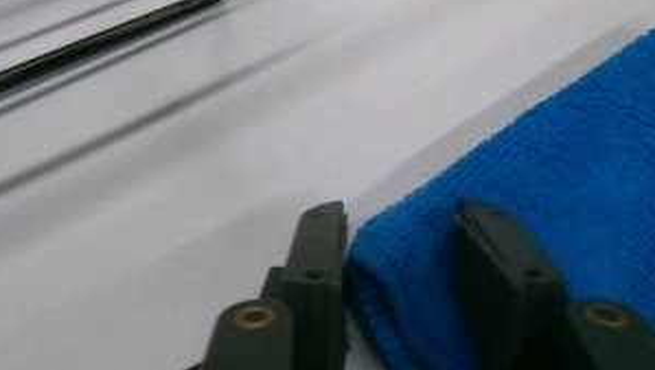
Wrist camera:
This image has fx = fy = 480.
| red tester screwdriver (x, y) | Red tester screwdriver not found. |
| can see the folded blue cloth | YES. |
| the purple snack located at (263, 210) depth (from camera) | Purple snack not visible. |
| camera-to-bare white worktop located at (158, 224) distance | 4 inches. |
